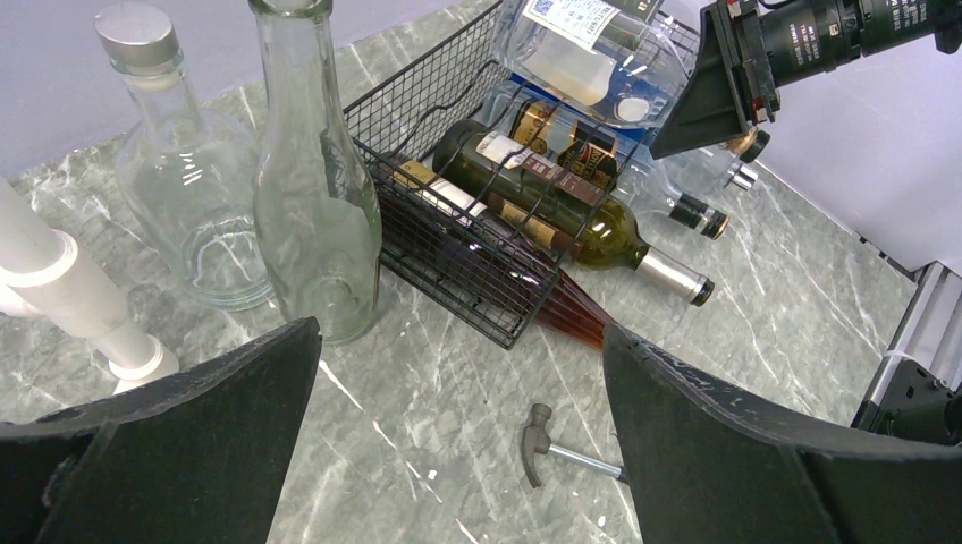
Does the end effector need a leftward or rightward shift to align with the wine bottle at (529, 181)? right
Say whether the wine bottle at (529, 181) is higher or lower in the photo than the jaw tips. Higher
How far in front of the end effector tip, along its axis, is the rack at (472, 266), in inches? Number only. 7.6
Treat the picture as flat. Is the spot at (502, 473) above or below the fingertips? Below
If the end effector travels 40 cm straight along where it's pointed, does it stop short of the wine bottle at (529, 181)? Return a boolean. False
